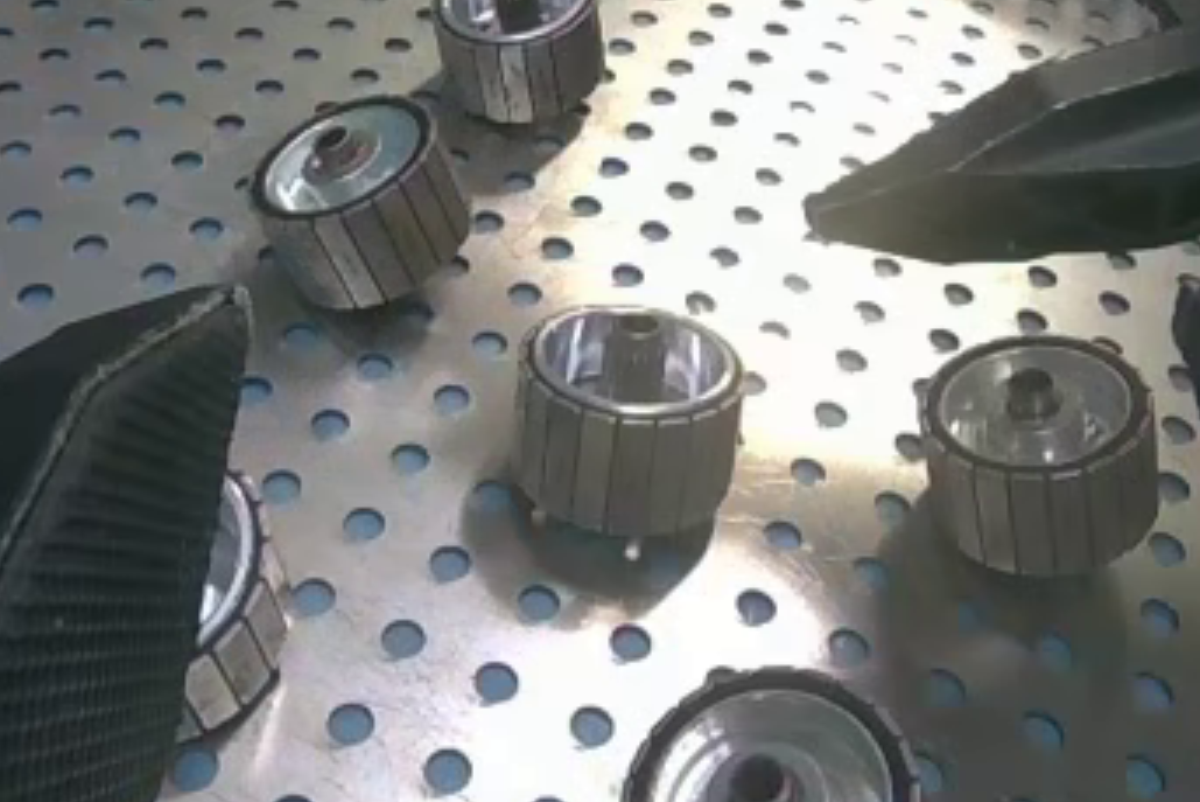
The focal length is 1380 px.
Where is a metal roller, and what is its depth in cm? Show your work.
Location: (362, 204)
Edge pixels: (277, 247), (446, 162)
Apparent size = √((446 − 277)² + (247 − 162)²) = 189 px
Actual size ≈ 3.2 cm
Depth = focal length × actual size ÷ apparent size = 1380 × 3.2 ÷ 189 = 23.4 cm
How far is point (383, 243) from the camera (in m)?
0.232
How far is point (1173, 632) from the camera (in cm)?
21.3
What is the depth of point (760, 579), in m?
0.214
